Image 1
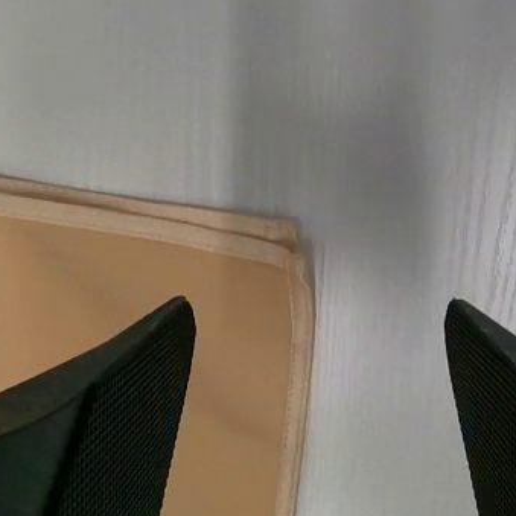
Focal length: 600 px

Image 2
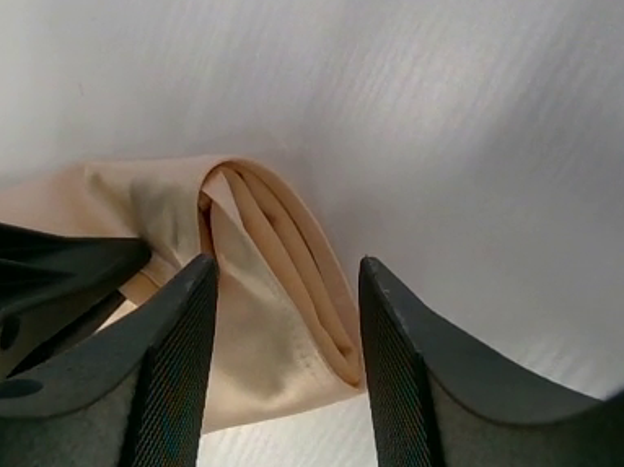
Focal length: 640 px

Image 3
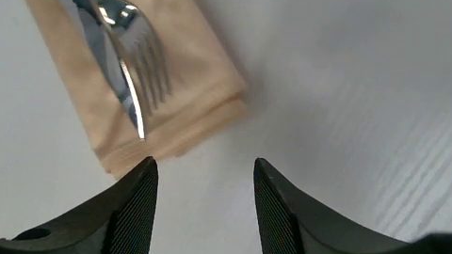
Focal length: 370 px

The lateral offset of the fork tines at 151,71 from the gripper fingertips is thirty millimetres to the left.
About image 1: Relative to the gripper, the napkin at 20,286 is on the left.
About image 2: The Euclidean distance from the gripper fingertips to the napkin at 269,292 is thirty-three millimetres.
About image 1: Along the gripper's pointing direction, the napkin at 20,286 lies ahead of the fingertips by forty-eight millimetres.
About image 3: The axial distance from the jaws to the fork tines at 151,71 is seventy millimetres.
